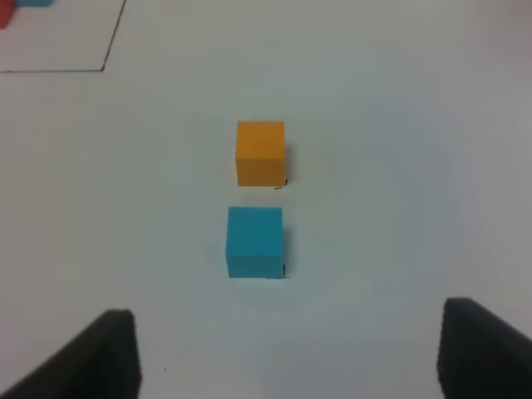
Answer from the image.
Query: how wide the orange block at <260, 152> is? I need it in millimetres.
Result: 41
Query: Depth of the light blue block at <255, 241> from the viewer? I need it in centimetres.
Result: 36.8
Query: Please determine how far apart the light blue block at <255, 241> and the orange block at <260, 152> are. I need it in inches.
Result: 3.3
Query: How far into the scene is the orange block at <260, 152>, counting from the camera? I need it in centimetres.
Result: 41.4
